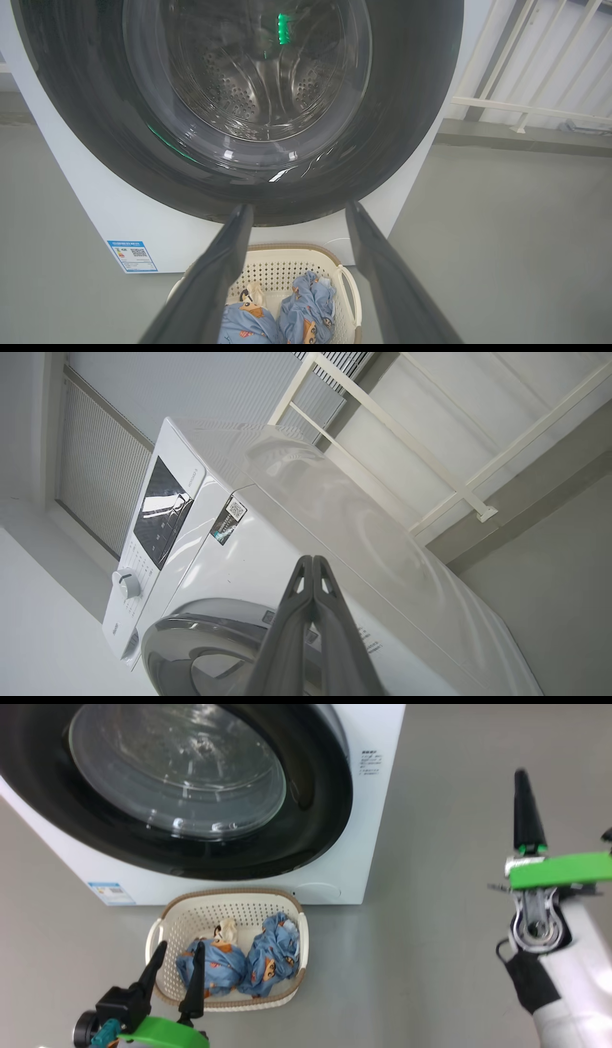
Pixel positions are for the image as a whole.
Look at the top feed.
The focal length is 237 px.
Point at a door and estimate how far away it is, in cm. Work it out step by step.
Pixel: (407, 119)
Endpoints: (58, 113), (437, 113)
Size in pixels = 437 - 58 = 379 px
True size ~ 46.3 cm
Depth = focal length * true size / size in pixels = 237 * 46.3 / 379 = 29.0 cm
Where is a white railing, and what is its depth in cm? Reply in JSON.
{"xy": [525, 110], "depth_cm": 115.8}
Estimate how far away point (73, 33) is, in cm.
23.7
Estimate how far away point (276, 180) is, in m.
0.369
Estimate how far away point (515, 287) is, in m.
0.577
